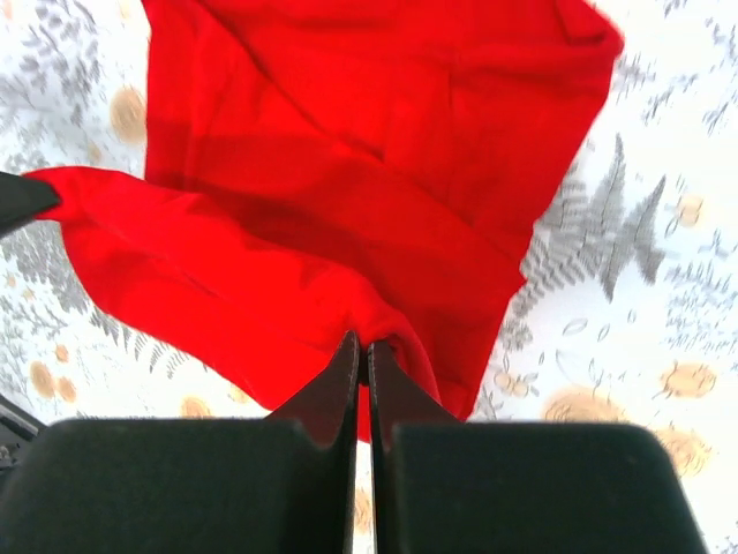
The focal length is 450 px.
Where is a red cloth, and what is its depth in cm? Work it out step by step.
Pixel: (358, 161)
Edges: (59, 208), (544, 208)
Apparent size = 544 - 59 = 485 px
Real size ~ 25.2 cm
Distance from the camera = focal length * real size / apparent size = 450 * 25.2 / 485 = 23.4 cm
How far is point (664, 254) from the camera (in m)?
0.21
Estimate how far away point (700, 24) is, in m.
0.18
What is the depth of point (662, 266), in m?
0.21
